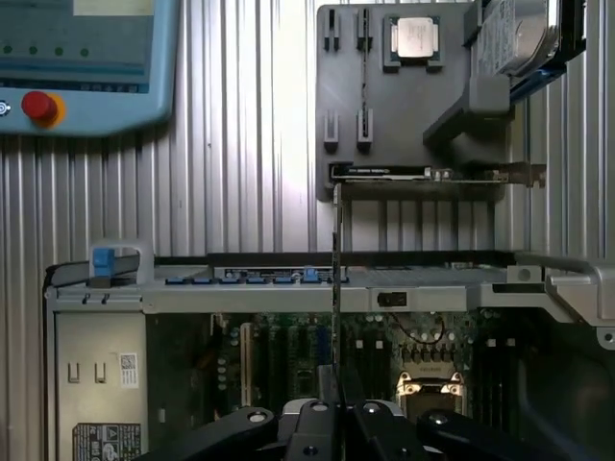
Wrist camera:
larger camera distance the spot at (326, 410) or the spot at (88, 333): The spot at (88, 333)
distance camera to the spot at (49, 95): 394 mm
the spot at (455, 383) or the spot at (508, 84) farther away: The spot at (455, 383)
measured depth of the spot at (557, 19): 266 mm
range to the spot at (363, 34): 398 mm
